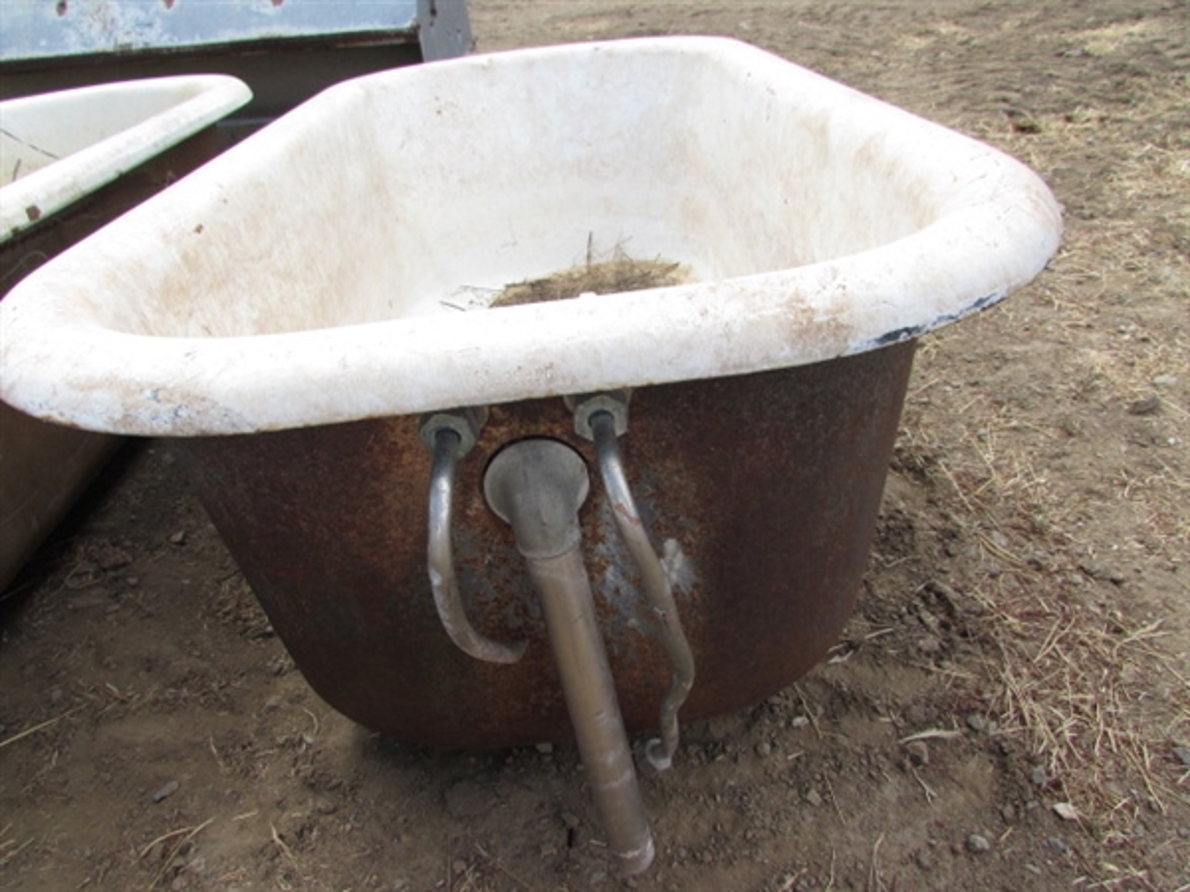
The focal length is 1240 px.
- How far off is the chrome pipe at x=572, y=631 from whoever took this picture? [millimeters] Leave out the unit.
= 831
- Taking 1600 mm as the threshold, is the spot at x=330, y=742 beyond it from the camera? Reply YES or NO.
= NO
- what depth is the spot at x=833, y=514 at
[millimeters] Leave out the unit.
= 935
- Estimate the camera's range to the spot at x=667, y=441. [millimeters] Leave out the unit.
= 846
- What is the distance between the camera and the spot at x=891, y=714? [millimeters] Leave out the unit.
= 1131
